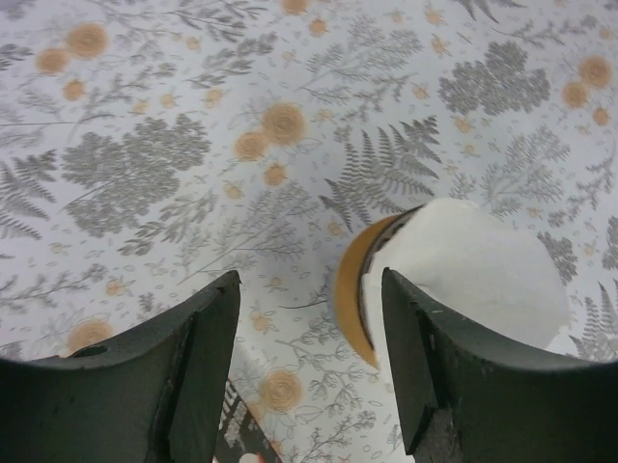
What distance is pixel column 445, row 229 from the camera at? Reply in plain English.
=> Relative to the camera, pixel column 445, row 229 sits at a depth of 19.3 centimeters.
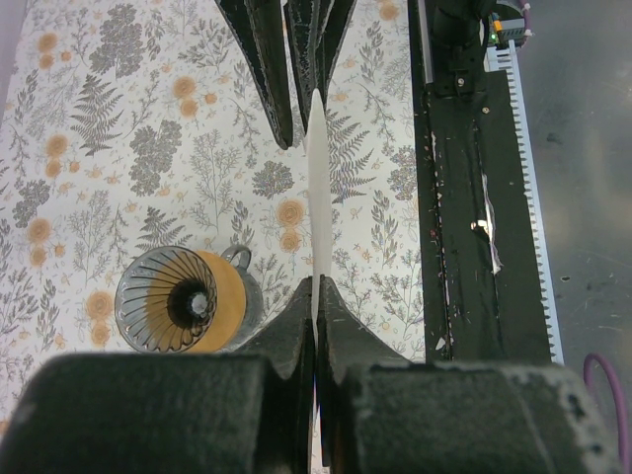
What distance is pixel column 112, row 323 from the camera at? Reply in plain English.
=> Relative to the camera, pixel column 112, row 323 sits at a depth of 55.9 centimeters.
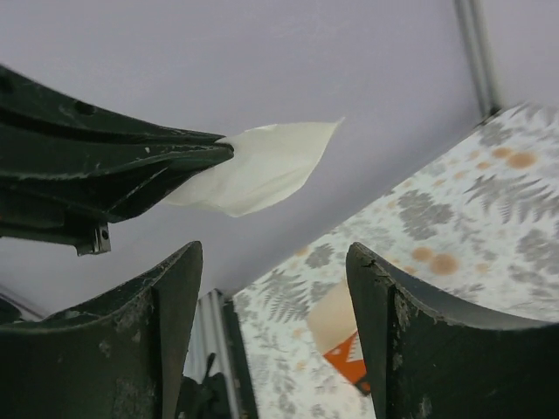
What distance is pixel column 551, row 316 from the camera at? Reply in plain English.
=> Relative to the camera, pixel column 551, row 316 sits at a depth of 40.1 centimeters.
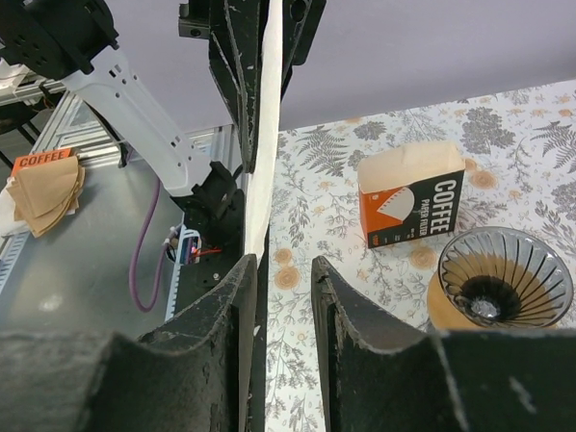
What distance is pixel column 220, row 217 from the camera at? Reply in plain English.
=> Relative to the camera, pixel column 220, row 217 sits at a depth of 56.1 centimeters.
